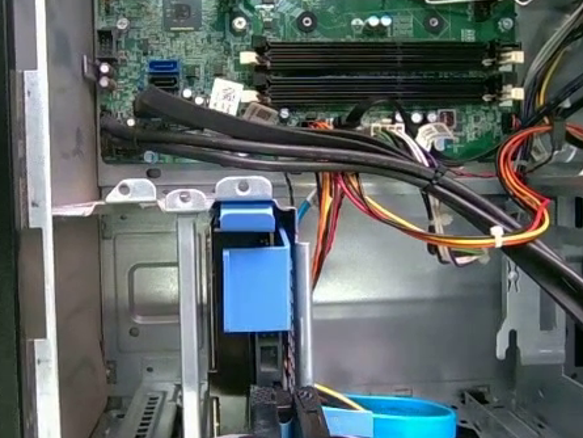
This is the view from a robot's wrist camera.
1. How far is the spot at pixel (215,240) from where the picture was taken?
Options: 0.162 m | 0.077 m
0.162 m
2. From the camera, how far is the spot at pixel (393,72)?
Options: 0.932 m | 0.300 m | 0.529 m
0.300 m
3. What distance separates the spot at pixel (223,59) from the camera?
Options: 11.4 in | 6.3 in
11.4 in
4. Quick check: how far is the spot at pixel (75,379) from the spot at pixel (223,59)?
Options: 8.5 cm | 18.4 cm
18.4 cm
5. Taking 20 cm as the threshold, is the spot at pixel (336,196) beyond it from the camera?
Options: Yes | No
Yes
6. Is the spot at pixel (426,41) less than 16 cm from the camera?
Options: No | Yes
No
